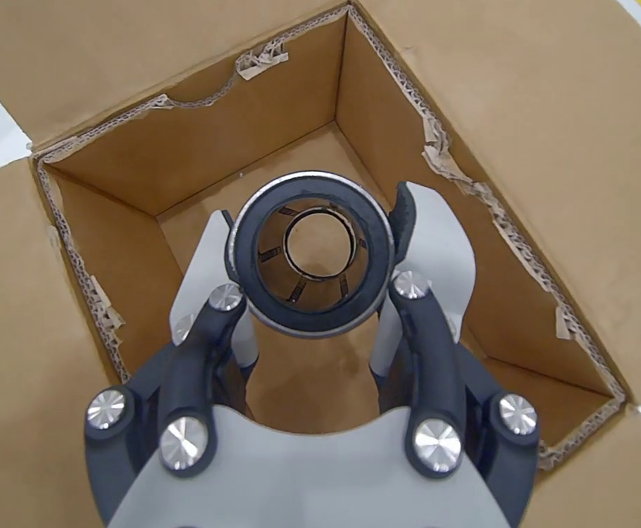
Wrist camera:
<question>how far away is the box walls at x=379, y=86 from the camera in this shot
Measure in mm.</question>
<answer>225 mm or so.</answer>
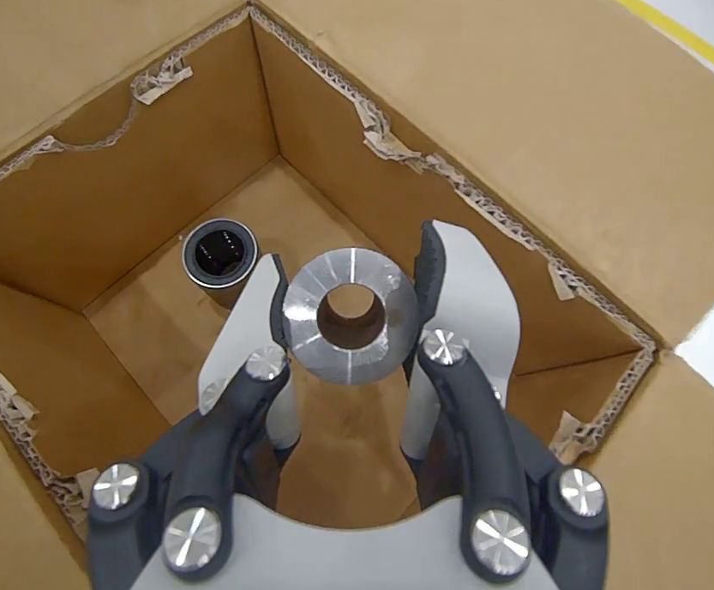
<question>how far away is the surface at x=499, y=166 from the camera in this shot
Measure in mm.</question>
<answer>199 mm or so.</answer>
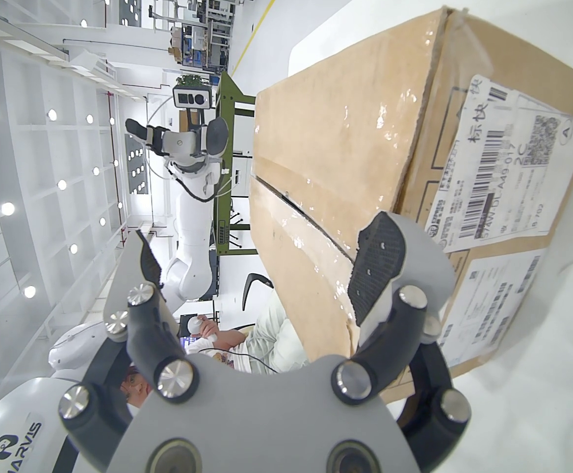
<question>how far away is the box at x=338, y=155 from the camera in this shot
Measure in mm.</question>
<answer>139 mm or so.</answer>
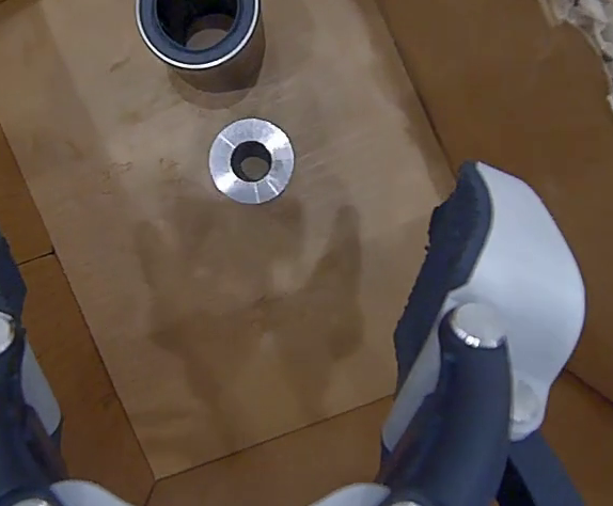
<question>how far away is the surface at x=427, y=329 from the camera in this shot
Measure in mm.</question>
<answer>91 mm or so.</answer>
